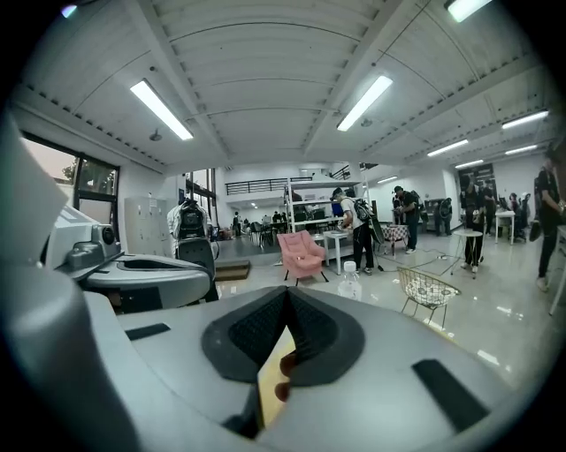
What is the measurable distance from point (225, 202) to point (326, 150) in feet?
13.25

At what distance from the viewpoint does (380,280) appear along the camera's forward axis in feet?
5.89

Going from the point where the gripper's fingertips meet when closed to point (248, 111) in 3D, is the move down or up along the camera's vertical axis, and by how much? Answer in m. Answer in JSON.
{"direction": "up", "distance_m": 1.871}

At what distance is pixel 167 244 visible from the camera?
2.47 meters

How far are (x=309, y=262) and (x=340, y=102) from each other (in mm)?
2463

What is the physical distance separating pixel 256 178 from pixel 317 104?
3.68 metres

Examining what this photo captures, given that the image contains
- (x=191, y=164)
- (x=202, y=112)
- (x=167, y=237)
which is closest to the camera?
(x=202, y=112)

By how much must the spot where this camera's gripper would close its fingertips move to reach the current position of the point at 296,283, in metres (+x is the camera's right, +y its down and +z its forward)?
(0.176, 0.896, 1.842)

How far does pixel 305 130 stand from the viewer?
97.55 inches

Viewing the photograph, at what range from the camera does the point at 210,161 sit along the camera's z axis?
3060 mm

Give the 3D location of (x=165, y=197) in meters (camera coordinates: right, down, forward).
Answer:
(-3.413, -0.717, 3.024)

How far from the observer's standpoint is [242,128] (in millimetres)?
2206

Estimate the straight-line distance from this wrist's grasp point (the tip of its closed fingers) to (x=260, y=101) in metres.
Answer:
2.42

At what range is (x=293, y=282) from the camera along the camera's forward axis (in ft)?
7.42

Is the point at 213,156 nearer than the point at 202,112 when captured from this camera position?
No

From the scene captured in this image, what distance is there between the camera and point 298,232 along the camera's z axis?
2.60m

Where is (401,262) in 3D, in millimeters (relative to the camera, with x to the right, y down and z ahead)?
(2337, 818, 2156)

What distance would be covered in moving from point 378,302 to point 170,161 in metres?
5.19

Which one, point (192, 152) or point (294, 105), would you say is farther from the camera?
point (192, 152)

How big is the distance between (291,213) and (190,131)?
2288 millimetres

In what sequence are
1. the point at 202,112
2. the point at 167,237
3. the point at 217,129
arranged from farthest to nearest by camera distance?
the point at 167,237, the point at 217,129, the point at 202,112

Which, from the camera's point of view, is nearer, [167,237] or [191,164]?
[167,237]

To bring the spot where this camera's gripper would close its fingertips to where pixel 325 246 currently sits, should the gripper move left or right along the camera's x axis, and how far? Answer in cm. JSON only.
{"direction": "right", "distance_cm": 87.1}

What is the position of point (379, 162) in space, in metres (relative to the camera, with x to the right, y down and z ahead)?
(2.940, -1.866, 3.474)

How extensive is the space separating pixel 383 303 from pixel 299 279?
1.41 m

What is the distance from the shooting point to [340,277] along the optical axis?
2178 mm

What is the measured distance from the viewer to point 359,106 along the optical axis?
1.32m
